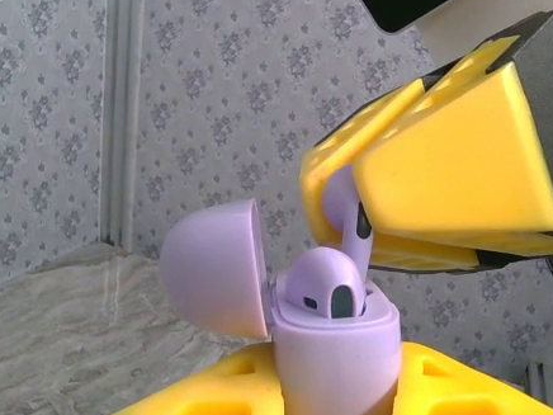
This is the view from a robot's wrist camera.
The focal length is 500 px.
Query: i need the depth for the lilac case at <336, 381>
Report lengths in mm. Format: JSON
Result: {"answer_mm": 77}
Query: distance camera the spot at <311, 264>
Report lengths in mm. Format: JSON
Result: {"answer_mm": 83}
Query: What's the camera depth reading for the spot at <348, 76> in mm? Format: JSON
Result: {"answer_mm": 707}
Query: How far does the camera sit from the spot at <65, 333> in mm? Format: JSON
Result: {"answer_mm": 648}
